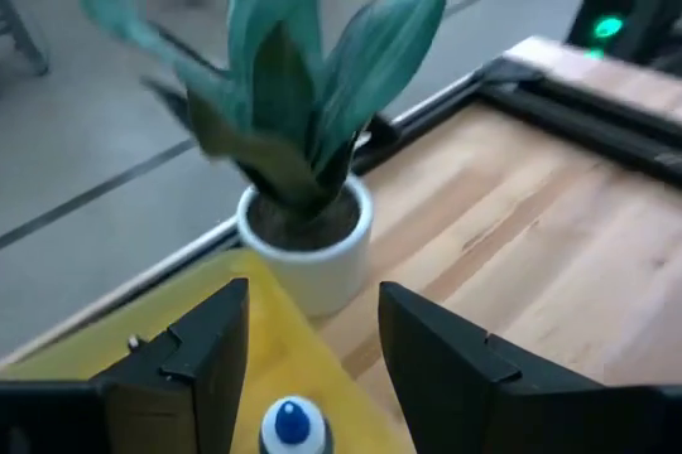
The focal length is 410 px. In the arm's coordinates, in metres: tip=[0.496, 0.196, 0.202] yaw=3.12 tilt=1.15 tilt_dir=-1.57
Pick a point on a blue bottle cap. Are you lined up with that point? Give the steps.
Blue bottle cap: at (291, 426)
Where the gripper would land if lowered vertically: (319, 428)
Gap right in the image ~ -0.012 m
Gap up in the image ~ -0.001 m
Image right, in the arm's axes = (cos(yaw), sin(yaw)) = (cos(3.12), sin(3.12)) = (-1.000, 0.022)
Image up, in the arm's axes = (-sin(yaw), cos(yaw)) = (-0.022, -1.000)
Move = gap right * image right + gap up * image up = -0.012 * (-1.000, 0.022) + (-0.001) * (-0.022, -1.000) = (0.012, 0.001) m
New position = tip + move = (0.496, 0.196) + (0.012, 0.001) = (0.508, 0.197) m
Distance to move = sqrt(0.012**2 + 0.001**2) = 0.012 m
Lined up (within 0.02 m)? 0.012 < 0.02, so yes
